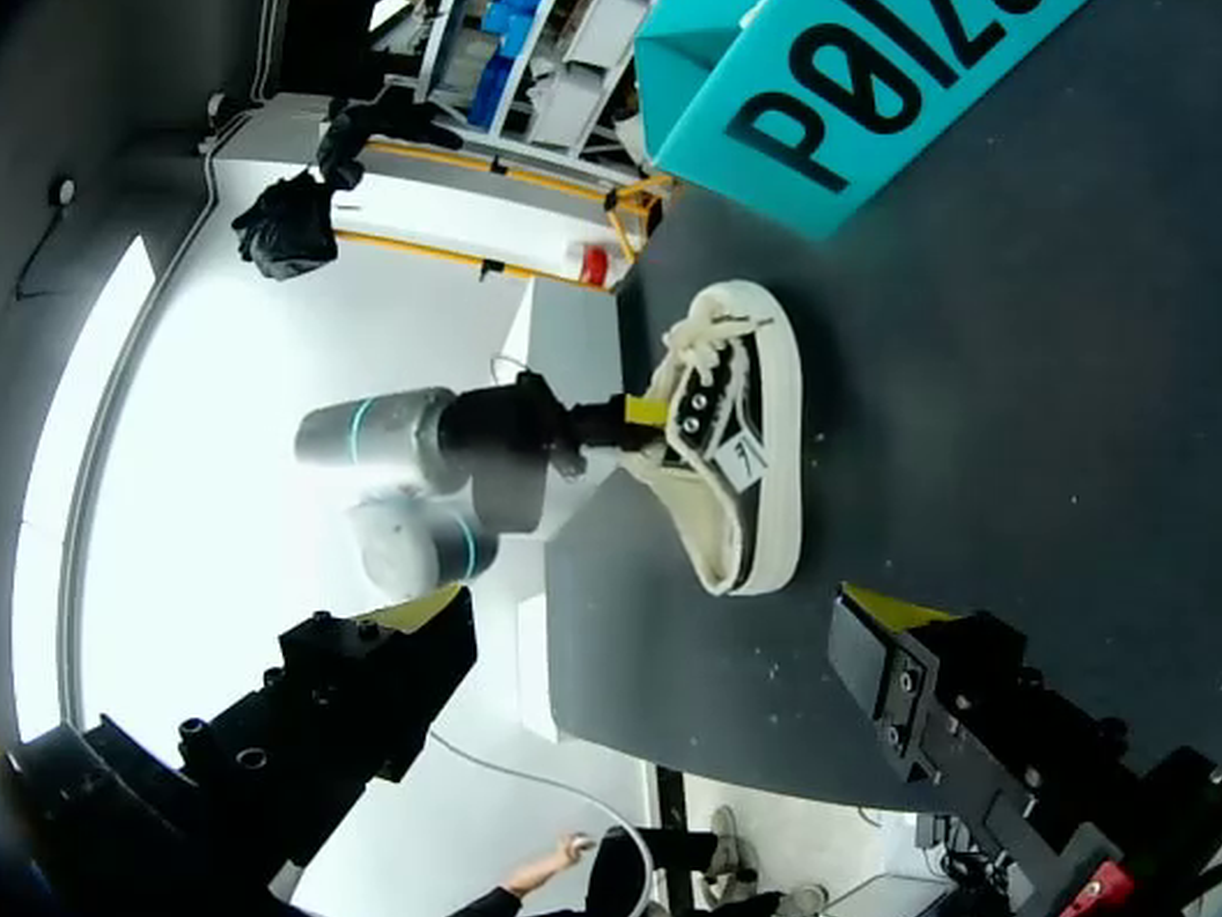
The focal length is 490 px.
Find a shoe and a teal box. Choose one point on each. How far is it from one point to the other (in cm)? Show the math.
Shoe: at (723, 471), depth ≈ 32.7 cm
Teal box: at (757, 130), depth ≈ 26.4 cm
Offset across the image ≈ 21.7 cm
Depth offset = 32.7 − 26.4 = 6.3 cm
Distance = √(offset across the image² + depth offset²) = √(21.7² + 6.3²) = 22.6 cm
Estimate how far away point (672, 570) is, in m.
0.49
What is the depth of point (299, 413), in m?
1.52
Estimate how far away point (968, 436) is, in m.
0.23
